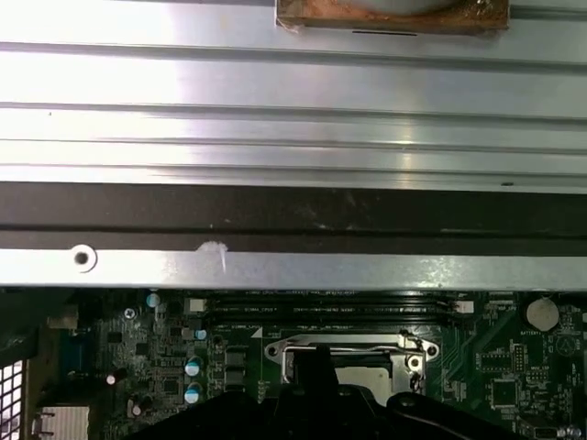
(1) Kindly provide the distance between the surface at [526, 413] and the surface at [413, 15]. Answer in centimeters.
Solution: 26.2
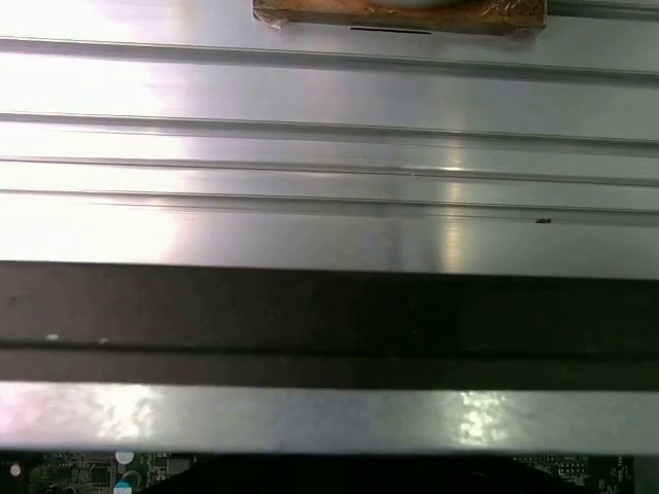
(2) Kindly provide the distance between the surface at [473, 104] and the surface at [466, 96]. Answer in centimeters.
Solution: 0.6
